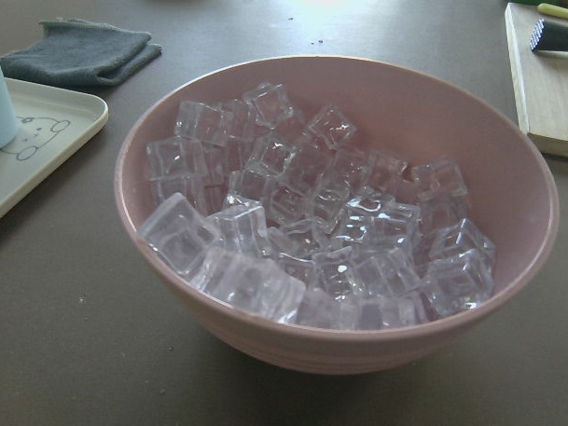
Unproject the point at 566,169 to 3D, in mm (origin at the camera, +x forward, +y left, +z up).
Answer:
(354, -232, 36)

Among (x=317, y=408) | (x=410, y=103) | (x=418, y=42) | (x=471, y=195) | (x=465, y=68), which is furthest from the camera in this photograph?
(x=418, y=42)

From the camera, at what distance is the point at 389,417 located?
213mm

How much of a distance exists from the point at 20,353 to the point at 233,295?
0.15 m

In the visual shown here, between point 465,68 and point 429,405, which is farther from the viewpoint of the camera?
point 465,68

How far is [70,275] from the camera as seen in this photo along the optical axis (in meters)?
0.27

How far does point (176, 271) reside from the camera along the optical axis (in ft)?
0.56

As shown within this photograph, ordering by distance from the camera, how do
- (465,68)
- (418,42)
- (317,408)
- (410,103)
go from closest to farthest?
(317,408) < (410,103) < (465,68) < (418,42)

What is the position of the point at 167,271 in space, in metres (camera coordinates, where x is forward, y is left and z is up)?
(0.156, 0.042, -0.021)

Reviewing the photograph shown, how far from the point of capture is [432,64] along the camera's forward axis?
484mm

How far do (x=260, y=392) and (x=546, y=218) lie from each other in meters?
0.16

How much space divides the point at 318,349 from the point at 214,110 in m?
0.15

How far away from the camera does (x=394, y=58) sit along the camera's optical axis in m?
0.49

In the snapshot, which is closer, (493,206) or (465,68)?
(493,206)

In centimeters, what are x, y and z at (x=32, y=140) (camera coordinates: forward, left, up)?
(36.8, 21.3, 6.2)

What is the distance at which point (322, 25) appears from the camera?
0.56 m

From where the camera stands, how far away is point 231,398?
0.715ft

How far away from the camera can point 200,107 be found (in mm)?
239

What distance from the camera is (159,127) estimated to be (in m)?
0.23

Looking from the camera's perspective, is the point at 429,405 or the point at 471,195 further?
the point at 471,195

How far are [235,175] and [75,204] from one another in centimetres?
13.9

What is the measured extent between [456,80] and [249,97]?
0.950ft

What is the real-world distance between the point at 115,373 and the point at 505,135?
9.42 inches
